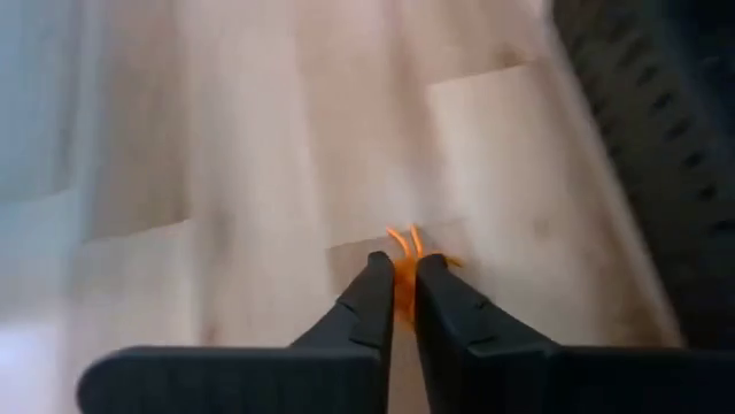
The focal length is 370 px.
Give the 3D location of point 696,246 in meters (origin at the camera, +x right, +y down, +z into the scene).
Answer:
(0.074, 0.008, 0.084)

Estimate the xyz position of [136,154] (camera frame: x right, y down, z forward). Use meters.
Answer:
(-0.067, -0.016, 0.106)

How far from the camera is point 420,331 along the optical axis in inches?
3.44

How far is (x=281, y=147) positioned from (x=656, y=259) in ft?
0.323

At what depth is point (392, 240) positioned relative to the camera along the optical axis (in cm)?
9.5

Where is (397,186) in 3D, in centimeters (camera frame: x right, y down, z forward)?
(0.7, -0.6, 9.8)

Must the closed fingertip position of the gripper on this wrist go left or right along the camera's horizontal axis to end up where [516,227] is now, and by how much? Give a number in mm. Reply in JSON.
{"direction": "right", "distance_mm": 27}

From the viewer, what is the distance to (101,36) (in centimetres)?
11.6

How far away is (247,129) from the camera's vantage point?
10.5cm

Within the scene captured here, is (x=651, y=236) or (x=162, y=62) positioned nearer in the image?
(x=651, y=236)

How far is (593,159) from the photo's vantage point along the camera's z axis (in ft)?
0.312

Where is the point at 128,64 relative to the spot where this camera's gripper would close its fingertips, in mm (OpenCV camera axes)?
(-84, -63, 3)

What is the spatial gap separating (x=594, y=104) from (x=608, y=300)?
0.167ft

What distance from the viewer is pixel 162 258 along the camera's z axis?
0.323 feet

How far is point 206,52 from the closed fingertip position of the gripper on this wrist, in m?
0.089

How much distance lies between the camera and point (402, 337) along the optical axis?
0.090 meters

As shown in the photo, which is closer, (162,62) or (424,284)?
(424,284)

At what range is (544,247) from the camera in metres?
0.091

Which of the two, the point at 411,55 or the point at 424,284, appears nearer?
the point at 424,284

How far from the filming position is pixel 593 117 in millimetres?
98

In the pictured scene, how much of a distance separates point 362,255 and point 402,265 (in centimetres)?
1.0

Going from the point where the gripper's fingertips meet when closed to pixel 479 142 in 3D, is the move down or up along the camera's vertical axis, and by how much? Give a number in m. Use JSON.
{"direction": "up", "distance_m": 0.037}

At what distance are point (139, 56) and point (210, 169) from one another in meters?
0.045

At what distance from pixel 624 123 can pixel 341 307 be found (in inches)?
3.31

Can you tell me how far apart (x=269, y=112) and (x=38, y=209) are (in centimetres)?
7.1
